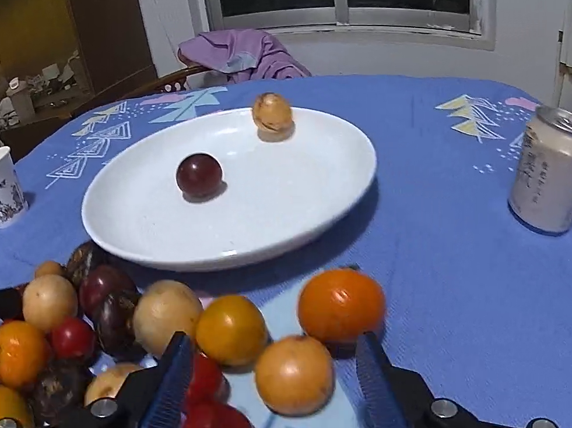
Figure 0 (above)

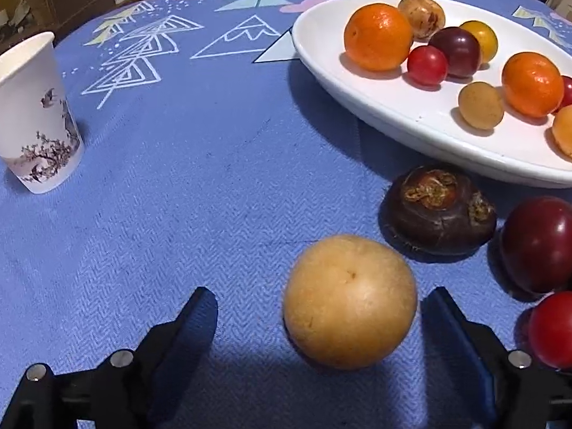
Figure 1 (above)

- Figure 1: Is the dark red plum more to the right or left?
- right
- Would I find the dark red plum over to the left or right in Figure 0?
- left
